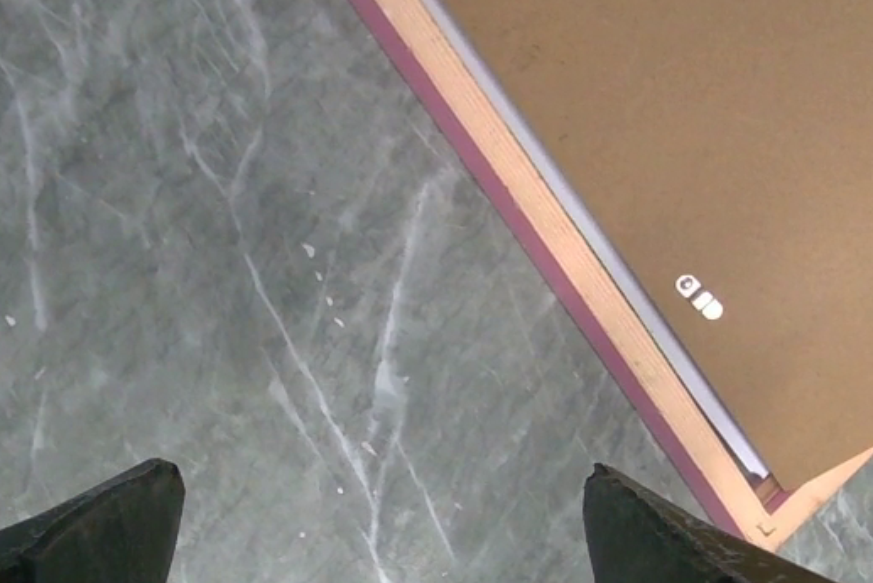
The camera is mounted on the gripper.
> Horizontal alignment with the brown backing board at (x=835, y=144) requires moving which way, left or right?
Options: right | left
right
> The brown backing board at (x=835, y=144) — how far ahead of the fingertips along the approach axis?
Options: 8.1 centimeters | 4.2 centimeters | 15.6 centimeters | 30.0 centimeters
15.6 centimeters
